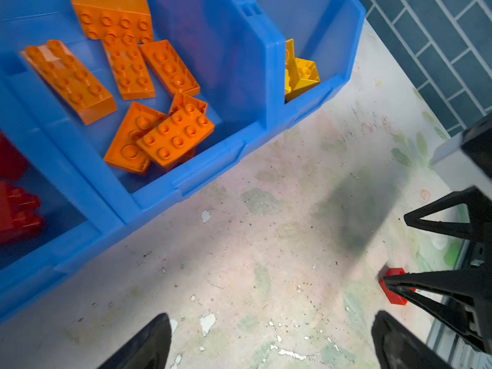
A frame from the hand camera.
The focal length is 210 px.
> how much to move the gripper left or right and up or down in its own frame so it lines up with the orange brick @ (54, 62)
18.8 cm left, 10.6 cm up
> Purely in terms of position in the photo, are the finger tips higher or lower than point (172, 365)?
Higher
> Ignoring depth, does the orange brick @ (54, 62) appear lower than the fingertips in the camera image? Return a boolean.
False
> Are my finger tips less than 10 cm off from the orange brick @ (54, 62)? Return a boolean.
False
